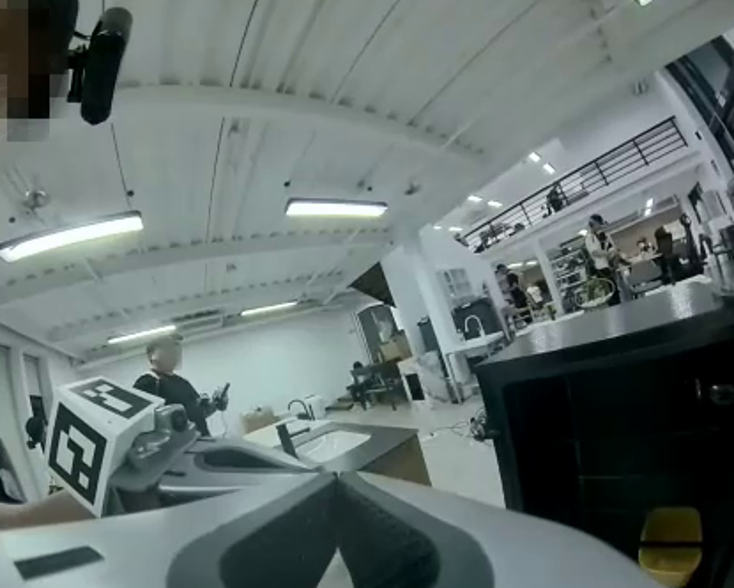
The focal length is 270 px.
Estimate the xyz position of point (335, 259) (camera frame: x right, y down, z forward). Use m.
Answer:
(-0.560, -0.618, 4.747)

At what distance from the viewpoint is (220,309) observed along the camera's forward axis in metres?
4.315

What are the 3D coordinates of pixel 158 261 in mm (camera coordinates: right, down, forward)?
(-2358, -455, 2566)

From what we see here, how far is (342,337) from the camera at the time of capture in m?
5.179

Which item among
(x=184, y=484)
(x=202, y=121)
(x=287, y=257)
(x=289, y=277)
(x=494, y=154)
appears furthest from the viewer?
(x=289, y=277)

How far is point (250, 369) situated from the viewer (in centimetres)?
447.9

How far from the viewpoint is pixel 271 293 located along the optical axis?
4.707 m

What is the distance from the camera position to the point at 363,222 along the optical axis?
3919 mm

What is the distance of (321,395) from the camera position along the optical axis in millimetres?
4673

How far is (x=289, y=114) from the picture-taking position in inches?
64.38

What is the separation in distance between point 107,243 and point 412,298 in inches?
171.01

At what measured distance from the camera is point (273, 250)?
3360 mm

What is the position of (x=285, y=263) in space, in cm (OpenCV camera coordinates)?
(-129.7, -51.8, 419.8)

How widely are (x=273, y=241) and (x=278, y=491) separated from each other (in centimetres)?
360.5

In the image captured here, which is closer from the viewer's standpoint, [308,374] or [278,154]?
[278,154]

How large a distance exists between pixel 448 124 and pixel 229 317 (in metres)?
4.566

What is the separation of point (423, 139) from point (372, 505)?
2839 millimetres

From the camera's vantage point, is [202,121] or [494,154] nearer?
[202,121]

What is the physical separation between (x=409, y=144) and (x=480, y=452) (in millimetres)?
2788

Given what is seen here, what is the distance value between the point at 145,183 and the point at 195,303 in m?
2.721

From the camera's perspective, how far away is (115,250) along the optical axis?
7.179 feet

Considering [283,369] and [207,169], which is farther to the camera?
[283,369]

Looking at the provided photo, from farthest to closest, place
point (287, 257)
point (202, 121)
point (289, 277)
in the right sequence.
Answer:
point (289, 277)
point (287, 257)
point (202, 121)
